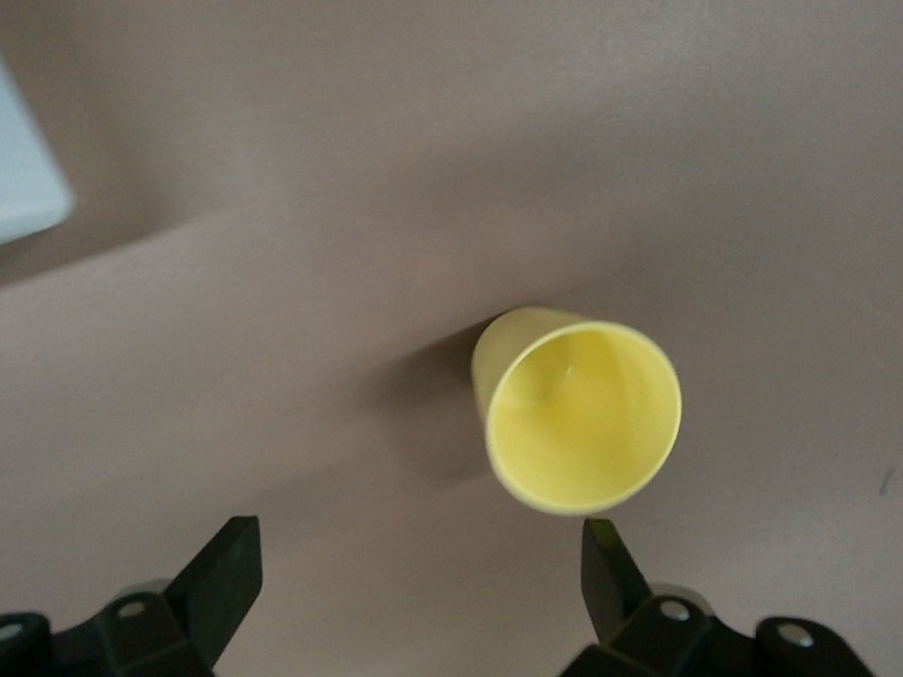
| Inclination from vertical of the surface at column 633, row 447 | 9 deg |
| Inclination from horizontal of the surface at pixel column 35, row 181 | 76 deg |
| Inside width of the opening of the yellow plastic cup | 7.2 cm |
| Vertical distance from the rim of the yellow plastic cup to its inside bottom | 7.6 cm |
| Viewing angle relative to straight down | 17 deg |
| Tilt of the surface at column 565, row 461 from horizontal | 78 deg |
